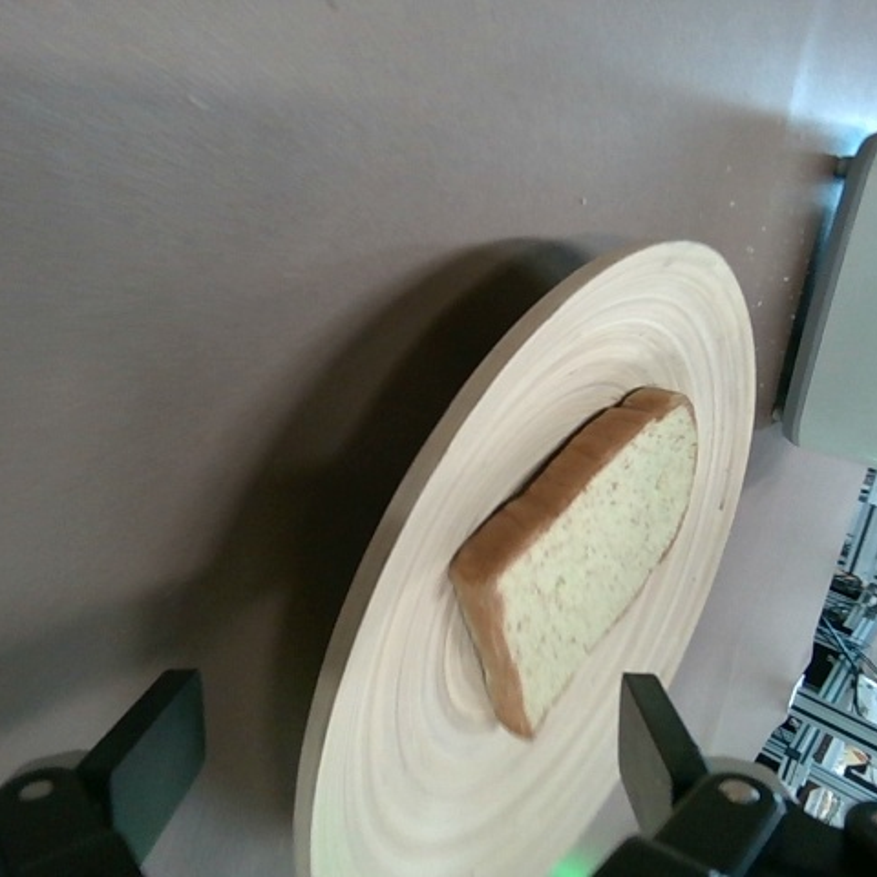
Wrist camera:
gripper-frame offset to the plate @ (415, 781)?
left by 0.3 cm / down by 5.6 cm / forward by 6.8 cm
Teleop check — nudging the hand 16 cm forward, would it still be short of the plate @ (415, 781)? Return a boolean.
false
